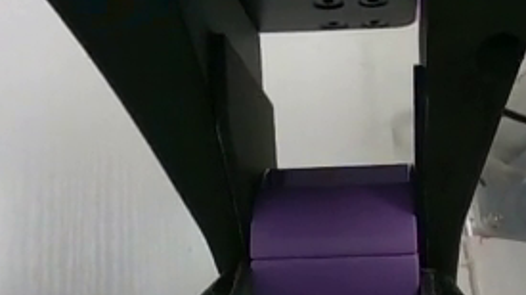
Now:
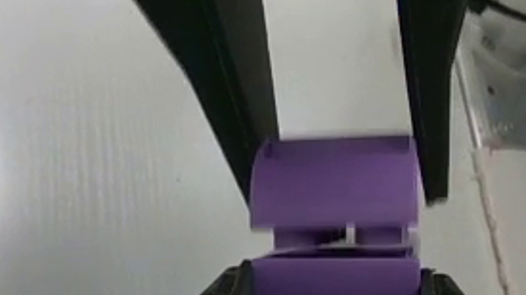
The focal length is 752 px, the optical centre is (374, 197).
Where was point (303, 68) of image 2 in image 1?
[308, 153]
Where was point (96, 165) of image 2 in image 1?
[112, 238]
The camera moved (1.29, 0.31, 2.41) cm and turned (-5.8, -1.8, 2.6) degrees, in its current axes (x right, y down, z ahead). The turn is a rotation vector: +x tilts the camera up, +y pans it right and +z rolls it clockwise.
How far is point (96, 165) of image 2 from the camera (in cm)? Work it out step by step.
In image 1: (112, 238)
Lens distortion: small
With the camera's turn undone = (112, 238) rotated by (5.8, 1.8, -2.6) degrees = (139, 173)
Parallax in x = 139 - 96 = 43 px
Pixels from centre = 139 - 374 = -235 px
Depth = (focal length · move right - pixels from centre · move ahead) / parallax = (752 · 1.29 - (-235) · 2.41) / 43 = (970.08 - (-566.35)) / 43 = 1536.43 / 43 = 35.7 cm
